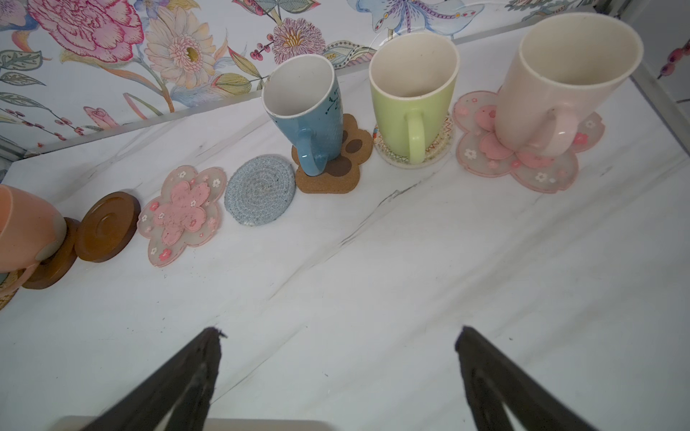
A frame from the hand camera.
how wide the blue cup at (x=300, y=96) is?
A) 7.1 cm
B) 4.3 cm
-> A
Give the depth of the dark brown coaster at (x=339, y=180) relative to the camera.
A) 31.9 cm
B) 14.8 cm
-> A
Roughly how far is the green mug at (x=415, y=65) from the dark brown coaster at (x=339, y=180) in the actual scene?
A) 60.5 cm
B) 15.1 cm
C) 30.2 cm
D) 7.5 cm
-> B
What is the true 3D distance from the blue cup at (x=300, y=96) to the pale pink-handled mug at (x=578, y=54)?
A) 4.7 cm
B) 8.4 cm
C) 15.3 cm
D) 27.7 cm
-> D
